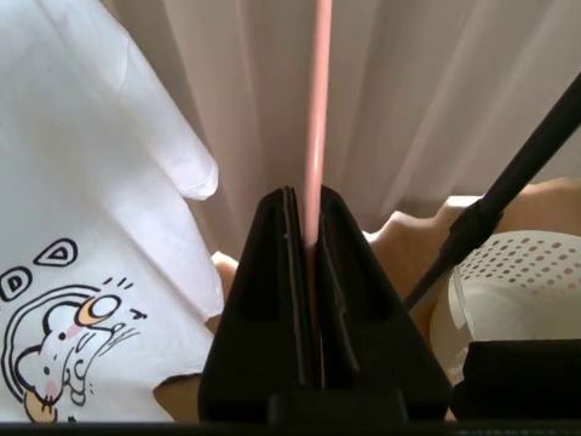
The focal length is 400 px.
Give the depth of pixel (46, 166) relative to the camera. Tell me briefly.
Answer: About 285 millimeters.
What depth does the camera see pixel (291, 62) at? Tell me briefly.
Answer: The depth is 663 millimeters.
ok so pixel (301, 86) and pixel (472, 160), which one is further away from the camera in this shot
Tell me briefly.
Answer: Pixel (472, 160) is more distant.
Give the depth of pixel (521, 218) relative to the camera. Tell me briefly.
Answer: 1324 millimeters, roughly.
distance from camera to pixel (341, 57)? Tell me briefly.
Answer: Depth: 692 millimeters.
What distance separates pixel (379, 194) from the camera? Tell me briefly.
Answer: About 1076 millimeters.
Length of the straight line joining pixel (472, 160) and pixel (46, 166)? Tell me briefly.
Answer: Close to 1027 millimeters.
